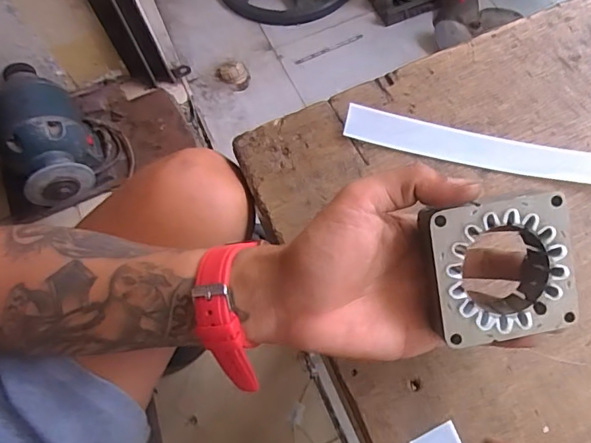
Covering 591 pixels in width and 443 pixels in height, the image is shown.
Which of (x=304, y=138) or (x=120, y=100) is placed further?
(x=120, y=100)

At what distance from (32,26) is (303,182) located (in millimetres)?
806

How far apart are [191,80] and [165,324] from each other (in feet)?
3.56

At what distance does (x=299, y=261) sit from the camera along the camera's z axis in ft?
0.83

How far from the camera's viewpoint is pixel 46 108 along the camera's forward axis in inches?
32.74

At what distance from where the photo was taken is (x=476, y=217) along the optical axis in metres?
0.24

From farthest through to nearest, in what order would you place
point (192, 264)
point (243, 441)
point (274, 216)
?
point (243, 441)
point (274, 216)
point (192, 264)

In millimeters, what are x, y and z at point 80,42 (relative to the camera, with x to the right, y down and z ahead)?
(-434, -363, 977)

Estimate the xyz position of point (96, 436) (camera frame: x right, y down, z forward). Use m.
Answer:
(-0.166, 0.179, 0.428)

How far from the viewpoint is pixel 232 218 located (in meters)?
0.37

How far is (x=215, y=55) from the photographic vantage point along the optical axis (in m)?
1.32

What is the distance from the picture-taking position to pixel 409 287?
27.4 centimetres

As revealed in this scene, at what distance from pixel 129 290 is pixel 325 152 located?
18.2 centimetres

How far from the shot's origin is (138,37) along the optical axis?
1.01 meters

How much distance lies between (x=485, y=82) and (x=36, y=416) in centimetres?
44.7

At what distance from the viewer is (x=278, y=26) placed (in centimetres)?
132.7

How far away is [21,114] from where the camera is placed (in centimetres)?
81.4

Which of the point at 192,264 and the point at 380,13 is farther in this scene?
the point at 380,13

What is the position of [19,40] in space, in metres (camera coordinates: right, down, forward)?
(-0.525, -0.347, 0.927)

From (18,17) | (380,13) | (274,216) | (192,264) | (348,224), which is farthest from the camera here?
(380,13)

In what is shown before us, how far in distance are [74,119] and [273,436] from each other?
2.083ft

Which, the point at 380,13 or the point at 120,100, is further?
the point at 380,13

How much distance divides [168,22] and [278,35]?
36.2cm
